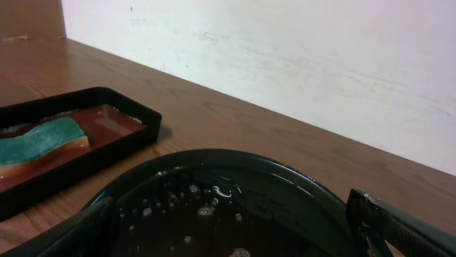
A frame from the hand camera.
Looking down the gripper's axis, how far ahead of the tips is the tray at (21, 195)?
Roughly 12.2 centimeters
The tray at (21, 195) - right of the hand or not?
No
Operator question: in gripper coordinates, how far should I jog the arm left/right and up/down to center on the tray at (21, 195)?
Left: 22.2 centimeters, down: 9.9 centimeters
